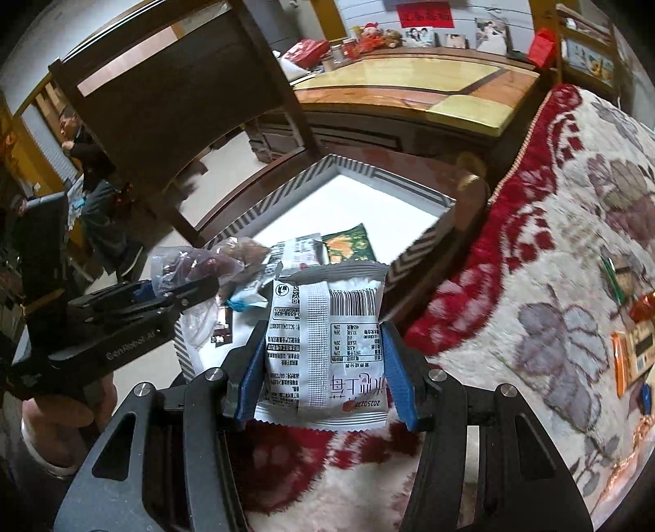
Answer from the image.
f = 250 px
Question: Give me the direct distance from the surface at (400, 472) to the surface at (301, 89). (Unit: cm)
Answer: approx. 121.7 cm

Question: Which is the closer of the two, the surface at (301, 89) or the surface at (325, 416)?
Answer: the surface at (325, 416)

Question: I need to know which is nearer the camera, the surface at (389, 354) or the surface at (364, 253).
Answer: the surface at (389, 354)

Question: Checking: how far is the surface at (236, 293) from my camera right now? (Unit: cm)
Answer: approx. 25.3 cm

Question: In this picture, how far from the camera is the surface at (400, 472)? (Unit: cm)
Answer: approx. 14.4 cm

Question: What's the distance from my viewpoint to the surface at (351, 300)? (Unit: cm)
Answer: approx. 10.9 cm

